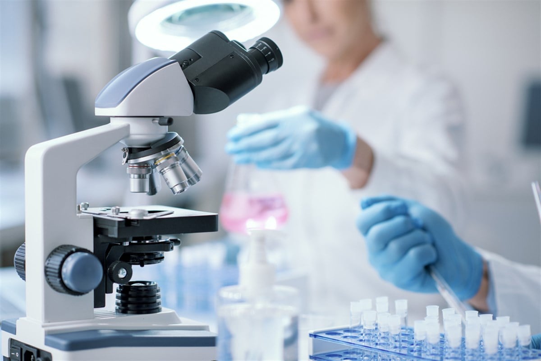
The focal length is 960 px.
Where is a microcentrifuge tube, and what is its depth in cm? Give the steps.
Location: (363, 309)
Opposite edges: (360, 340), (366, 298)
Size in pixels = √((366 - 360)² + (340 - 298)²) = 42 px
True size ≈ 4.0 cm
Depth = focal length × true size / size in pixels = 960 × 4.0 / 42 = 91.4 cm
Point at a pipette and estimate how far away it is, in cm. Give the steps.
Location: (447, 292)
Opposite edges: (428, 266), (465, 321)
Size in pixels = √((465 - 428)² + (321 - 266)²) = 66 px
True size ≈ 7.5 cm
Depth = focal length × true size / size in pixels = 960 × 7.5 / 66 = 109.1 cm
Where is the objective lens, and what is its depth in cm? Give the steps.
Location: (178, 170)
Opposite edges: (162, 156), (194, 184)
Size in pixels = √((194 - 162)² + (184 - 156)²) = 43 px
True size ≈ 3.9 cm
Depth = focal length × true size / size in pixels = 960 × 3.9 / 43 = 87.1 cm
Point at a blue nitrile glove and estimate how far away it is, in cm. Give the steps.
Location: (291, 140)
Opposite edges: (227, 137), (355, 143)
Size in pixels = √((355 - 227)² + (143 - 137)²) = 128 px
True size ≈ 17.7 cm
Depth = focal length × true size / size in pixels = 960 × 17.7 / 128 = 132.8 cm
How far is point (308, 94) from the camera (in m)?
1.864
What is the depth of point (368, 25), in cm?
180.4
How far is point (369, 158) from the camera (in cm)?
142.7
